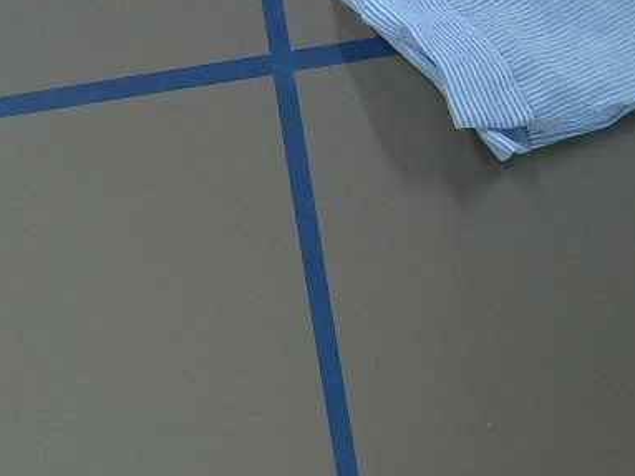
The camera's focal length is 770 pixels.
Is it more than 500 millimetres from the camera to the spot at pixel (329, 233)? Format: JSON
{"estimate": false}
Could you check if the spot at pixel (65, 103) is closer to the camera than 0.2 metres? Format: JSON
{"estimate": false}
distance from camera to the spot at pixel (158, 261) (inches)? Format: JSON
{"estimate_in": 13.9}
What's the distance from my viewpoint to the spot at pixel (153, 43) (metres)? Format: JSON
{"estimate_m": 0.363}
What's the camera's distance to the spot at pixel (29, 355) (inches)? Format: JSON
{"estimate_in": 13.6}
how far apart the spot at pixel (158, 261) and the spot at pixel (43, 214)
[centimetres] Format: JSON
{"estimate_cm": 5.8}
